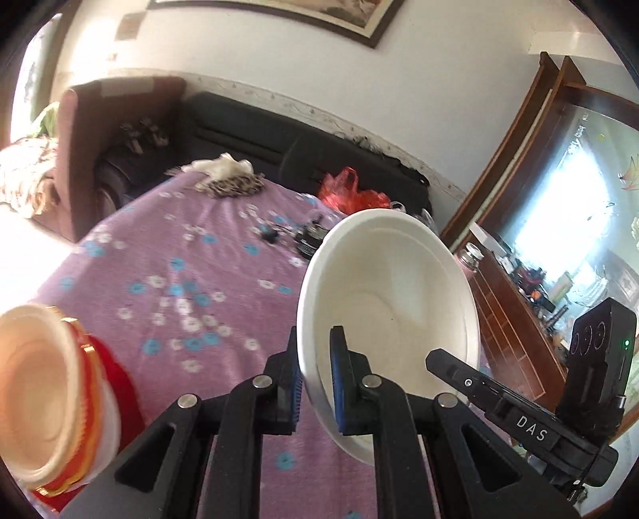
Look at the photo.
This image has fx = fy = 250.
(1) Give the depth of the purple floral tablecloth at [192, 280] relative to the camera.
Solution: 13 inches
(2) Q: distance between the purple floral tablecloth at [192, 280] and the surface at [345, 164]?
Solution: 52 inches
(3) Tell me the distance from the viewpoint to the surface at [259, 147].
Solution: 53 inches
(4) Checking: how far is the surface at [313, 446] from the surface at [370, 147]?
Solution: 67 inches
